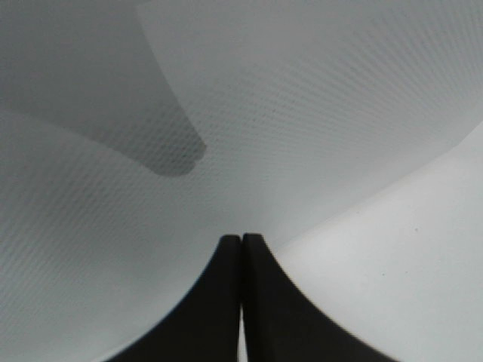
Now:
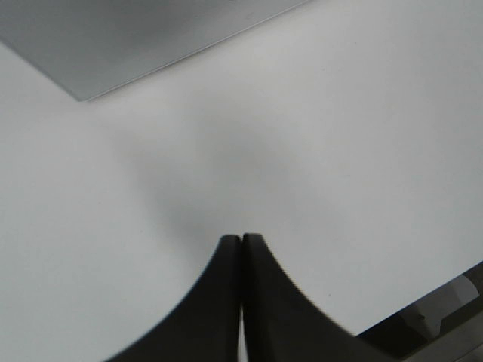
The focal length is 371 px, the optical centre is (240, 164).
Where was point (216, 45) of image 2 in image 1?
hidden
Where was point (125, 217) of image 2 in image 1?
out of view
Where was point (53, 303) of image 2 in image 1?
out of view
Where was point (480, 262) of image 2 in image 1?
out of view
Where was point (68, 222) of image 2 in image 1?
out of view
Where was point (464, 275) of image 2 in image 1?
out of view
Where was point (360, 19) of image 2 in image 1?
[404, 214]
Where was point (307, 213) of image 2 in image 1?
out of view
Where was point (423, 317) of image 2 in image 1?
out of view
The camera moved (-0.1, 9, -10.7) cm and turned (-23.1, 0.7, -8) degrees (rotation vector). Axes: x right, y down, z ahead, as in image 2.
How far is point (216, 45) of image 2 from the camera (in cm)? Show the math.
Same point in image 1: hidden, so can't triangulate
Depth by eye ~ 37.3 cm
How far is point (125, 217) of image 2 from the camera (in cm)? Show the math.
Same point in image 1: out of view, so can't triangulate
Depth by eye ~ 35.0 cm
